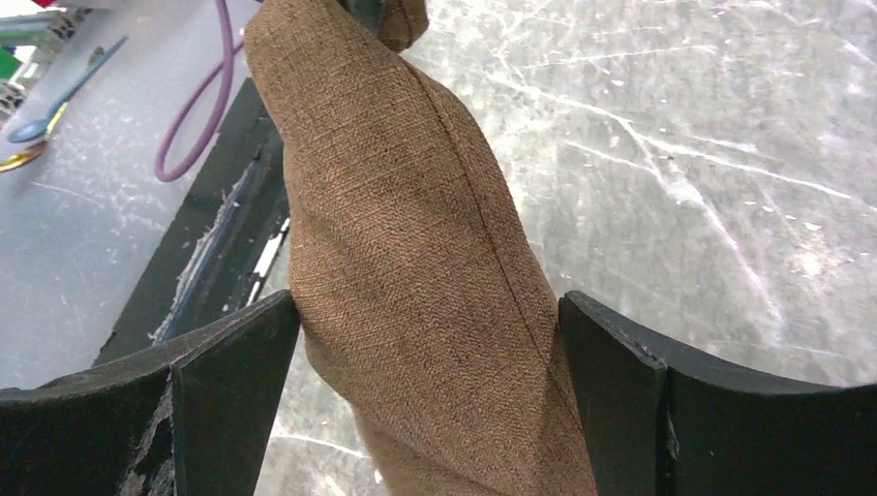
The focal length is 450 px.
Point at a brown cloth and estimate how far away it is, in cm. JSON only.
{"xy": [424, 297], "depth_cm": 13.0}
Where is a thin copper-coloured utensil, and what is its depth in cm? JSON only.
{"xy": [20, 159], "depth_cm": 48.8}
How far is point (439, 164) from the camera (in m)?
0.128
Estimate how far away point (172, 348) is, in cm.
9.5
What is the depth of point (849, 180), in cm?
23.3
